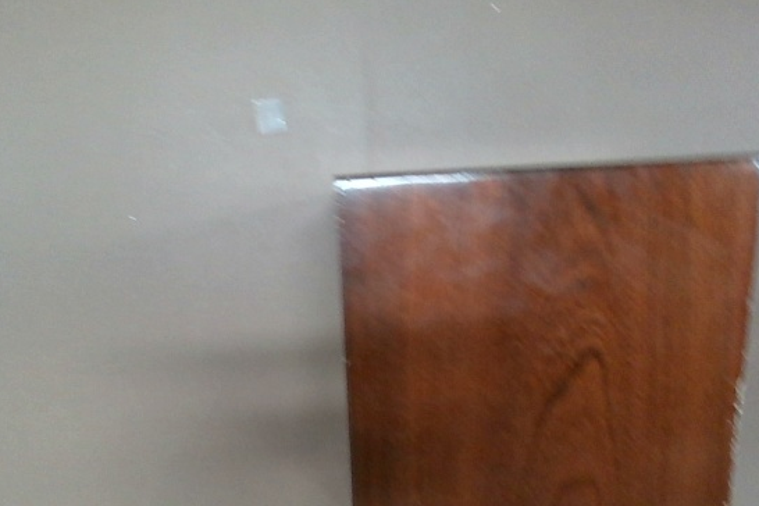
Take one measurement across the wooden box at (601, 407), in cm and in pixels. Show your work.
Real size: about 25.1 cm
Endpoints: (349, 419), (737, 401)
Size in the image = sqrt((737 - 349)^2 + (419 - 401)^2) = 388 px
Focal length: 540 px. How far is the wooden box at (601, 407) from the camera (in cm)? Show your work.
Distance = focal length * real size / size in the image = 540 * 25.1 / 388 = 34.9 cm
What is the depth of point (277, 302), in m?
0.539
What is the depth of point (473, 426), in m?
0.346
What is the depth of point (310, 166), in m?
0.511
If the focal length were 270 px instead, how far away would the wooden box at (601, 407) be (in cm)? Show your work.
Distance = focal length * real size / size in the image = 270 * 25.1 / 388 = 17.5 cm
